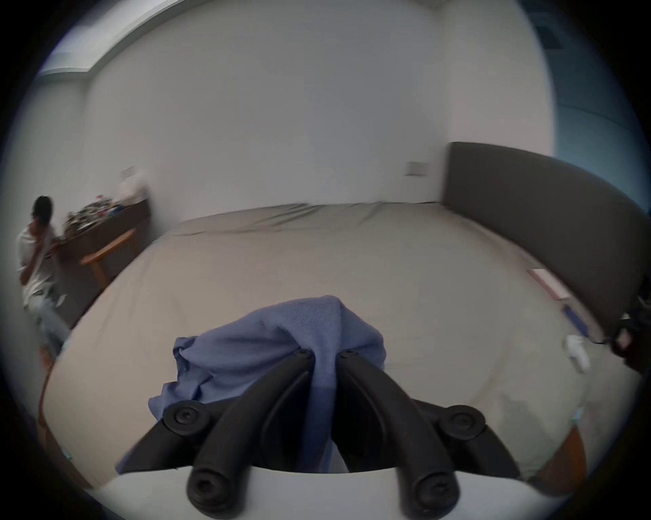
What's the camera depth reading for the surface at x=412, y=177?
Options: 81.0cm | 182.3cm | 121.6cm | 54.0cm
121.6cm
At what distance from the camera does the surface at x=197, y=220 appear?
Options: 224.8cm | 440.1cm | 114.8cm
114.8cm
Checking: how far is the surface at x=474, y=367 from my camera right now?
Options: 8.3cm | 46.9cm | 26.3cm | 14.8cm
26.3cm
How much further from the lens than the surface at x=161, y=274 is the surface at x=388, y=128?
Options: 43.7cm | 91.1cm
43.7cm
